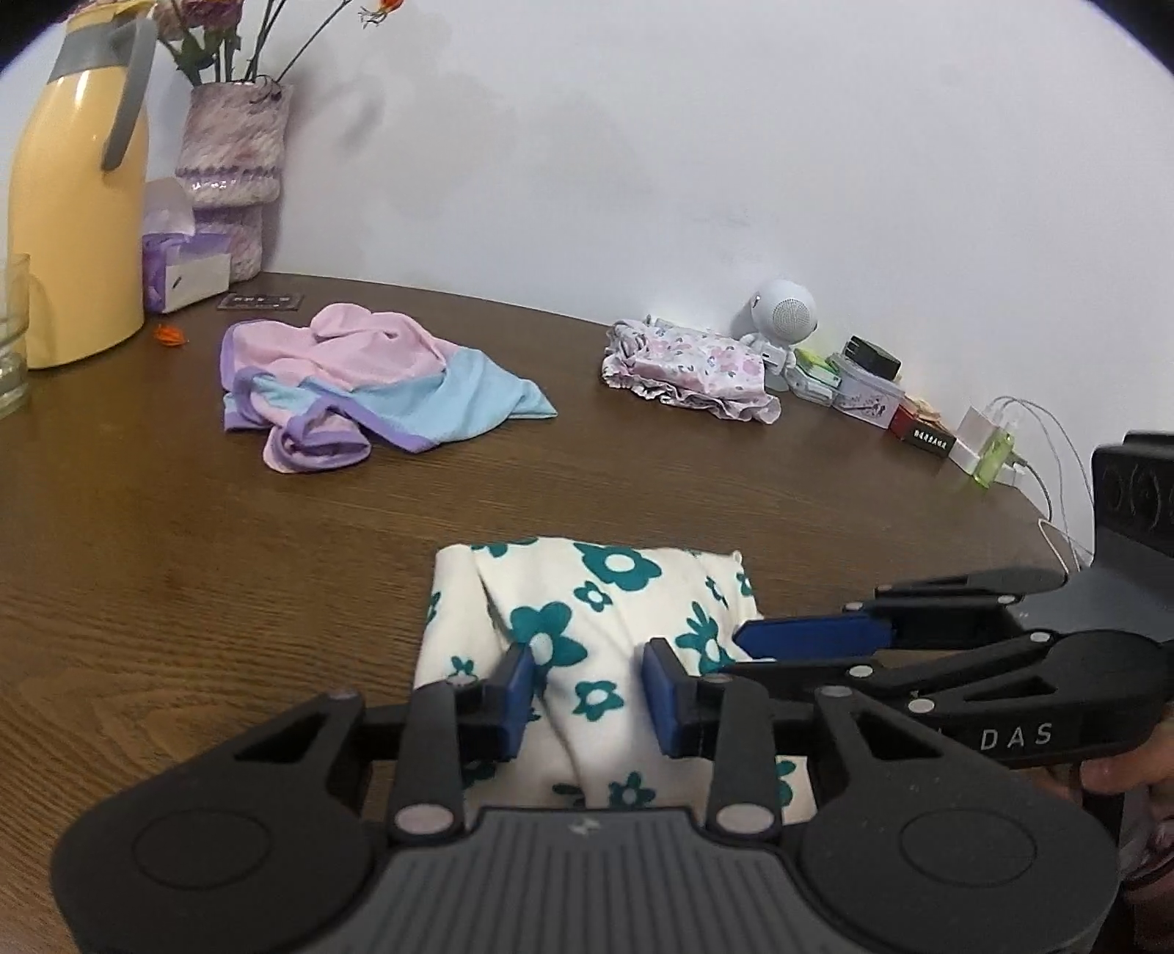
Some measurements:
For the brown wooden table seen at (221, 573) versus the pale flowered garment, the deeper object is the pale flowered garment.
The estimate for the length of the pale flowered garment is 15 cm.
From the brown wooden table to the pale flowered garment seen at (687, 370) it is 39 cm.
